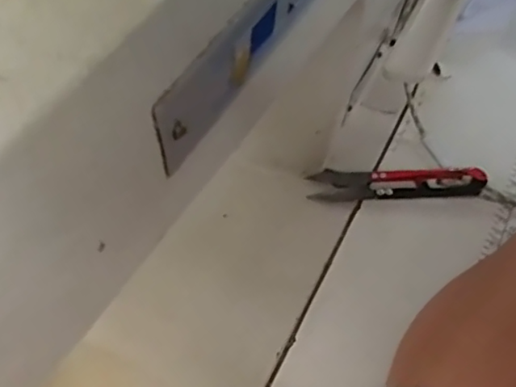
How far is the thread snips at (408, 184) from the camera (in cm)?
35.4
